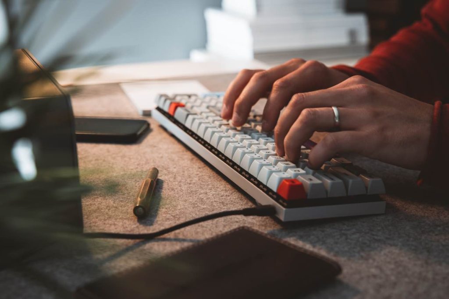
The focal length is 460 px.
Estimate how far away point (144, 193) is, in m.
0.470
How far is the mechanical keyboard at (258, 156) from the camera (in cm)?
46.6
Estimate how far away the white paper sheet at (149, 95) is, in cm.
97.8
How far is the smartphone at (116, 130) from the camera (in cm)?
70.8
